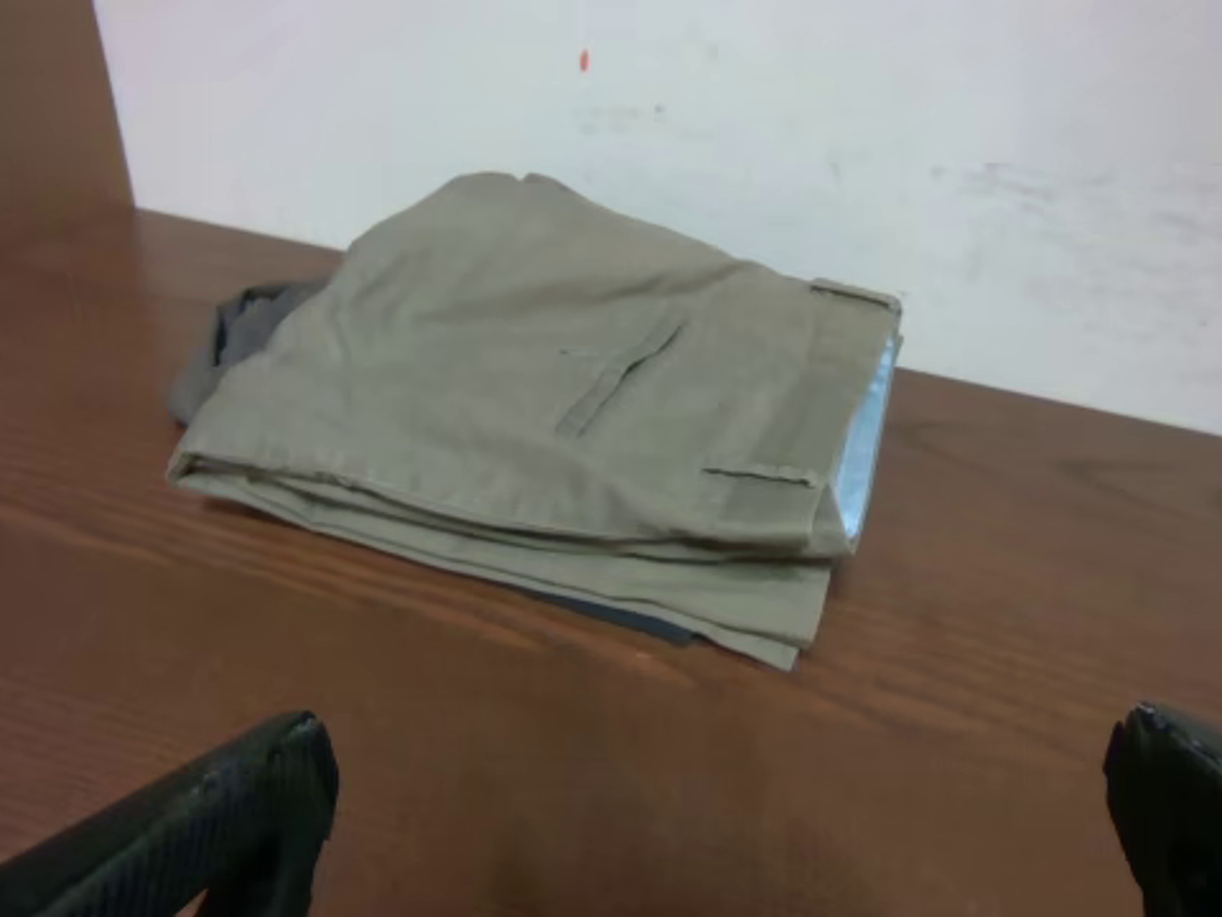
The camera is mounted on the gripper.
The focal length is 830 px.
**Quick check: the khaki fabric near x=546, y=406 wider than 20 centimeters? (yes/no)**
Yes

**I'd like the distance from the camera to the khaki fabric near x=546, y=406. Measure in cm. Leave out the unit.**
36.4

